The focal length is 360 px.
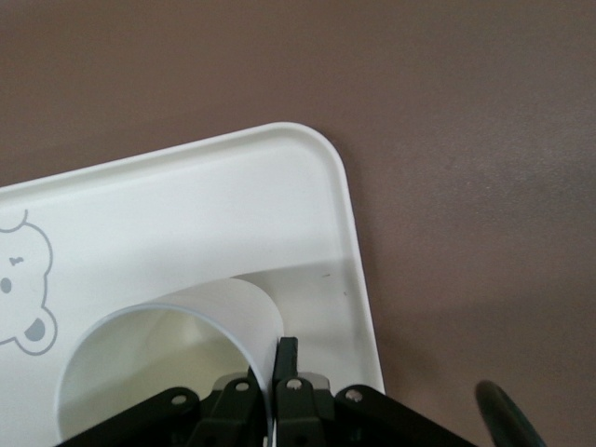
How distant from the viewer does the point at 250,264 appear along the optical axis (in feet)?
0.654

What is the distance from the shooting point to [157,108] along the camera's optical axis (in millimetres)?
210

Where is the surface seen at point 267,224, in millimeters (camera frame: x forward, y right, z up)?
(198, -18, 0)

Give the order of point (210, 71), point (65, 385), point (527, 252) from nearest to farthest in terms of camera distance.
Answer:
point (65, 385), point (527, 252), point (210, 71)

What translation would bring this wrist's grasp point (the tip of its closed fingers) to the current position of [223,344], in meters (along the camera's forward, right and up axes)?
(0.036, -0.032, -0.006)

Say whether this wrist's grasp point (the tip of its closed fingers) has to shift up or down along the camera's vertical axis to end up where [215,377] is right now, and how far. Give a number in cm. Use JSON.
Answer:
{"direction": "down", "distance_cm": 2.4}

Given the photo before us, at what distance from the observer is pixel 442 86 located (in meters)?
0.185

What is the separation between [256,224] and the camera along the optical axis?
199 mm

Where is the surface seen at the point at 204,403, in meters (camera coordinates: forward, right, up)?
(0.115, -0.031, -0.057)

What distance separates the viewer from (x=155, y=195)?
209 millimetres

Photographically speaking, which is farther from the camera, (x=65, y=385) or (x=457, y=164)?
(x=457, y=164)

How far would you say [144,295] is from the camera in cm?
21.0

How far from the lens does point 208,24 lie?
8.08 inches

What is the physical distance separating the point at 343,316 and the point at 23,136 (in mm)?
226

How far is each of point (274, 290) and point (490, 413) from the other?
0.115 meters

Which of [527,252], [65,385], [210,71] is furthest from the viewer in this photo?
[210,71]

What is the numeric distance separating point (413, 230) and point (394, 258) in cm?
1.8

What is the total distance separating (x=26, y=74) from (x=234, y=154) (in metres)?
0.149

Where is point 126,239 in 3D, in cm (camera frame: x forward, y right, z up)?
(21.2, -10.3, -0.9)

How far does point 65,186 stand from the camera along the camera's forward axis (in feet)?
0.711

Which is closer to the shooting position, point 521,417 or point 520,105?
point 521,417

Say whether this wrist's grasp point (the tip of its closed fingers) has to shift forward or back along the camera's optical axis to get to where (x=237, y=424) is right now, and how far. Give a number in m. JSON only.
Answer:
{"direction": "back", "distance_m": 0.072}

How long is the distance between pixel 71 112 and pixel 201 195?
101mm

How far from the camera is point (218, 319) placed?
0.121 m

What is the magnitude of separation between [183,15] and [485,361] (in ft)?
0.828

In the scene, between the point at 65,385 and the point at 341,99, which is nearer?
the point at 65,385

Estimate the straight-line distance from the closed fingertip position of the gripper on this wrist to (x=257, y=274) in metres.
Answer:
0.049
